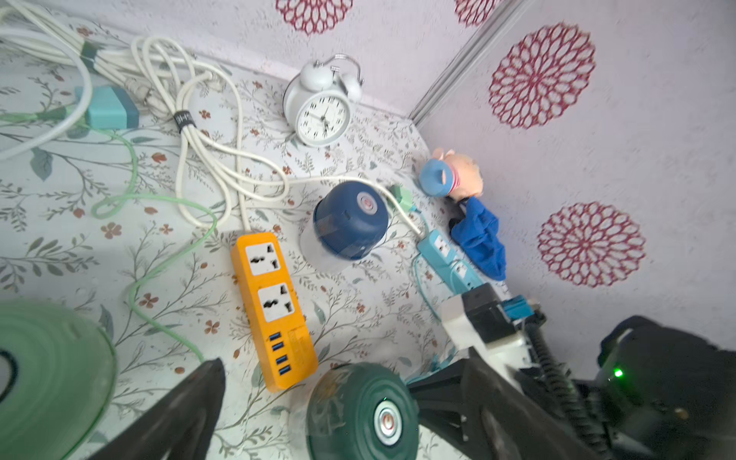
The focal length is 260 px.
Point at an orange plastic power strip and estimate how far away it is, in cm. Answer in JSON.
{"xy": [287, 357], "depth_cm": 25.5}
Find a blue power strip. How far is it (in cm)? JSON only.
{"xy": [461, 278], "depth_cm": 47.2}
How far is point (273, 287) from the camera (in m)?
0.282
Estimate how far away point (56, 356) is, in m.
0.126
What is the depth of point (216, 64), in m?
0.449
